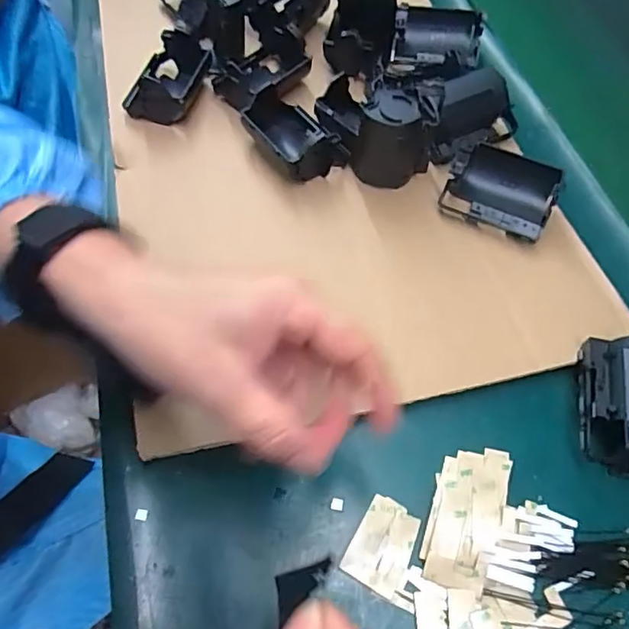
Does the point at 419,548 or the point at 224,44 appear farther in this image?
the point at 224,44

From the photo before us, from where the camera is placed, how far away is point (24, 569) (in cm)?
32.9

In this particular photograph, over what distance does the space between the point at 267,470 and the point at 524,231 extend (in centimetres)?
22.9

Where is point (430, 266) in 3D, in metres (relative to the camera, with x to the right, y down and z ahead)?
(0.075, -0.031, 0.356)

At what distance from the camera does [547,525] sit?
27.7 centimetres

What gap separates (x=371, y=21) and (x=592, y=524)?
37.5cm

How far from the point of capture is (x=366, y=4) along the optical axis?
16.30 inches

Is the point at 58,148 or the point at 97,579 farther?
the point at 97,579

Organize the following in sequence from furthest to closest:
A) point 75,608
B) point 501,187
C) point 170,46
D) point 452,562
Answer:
point 170,46 > point 501,187 > point 75,608 > point 452,562

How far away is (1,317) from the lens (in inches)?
10.04

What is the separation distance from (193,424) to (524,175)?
27.8 centimetres

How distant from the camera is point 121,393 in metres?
0.28

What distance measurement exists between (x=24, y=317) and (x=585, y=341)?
0.30 meters

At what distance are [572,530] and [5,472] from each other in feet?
1.27

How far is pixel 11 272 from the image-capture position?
23.7cm

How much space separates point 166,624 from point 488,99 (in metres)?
0.38

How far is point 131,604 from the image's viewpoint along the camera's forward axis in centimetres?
26.3

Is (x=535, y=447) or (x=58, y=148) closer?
(x=58, y=148)

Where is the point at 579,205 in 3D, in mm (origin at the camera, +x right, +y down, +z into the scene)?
(191, -78, 394)

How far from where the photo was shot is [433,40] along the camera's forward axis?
469mm

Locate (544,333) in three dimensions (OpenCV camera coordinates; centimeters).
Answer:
(13.9, 1.2, 32.9)

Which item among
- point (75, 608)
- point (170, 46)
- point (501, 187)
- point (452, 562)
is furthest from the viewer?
point (170, 46)

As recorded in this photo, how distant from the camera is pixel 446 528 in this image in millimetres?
275
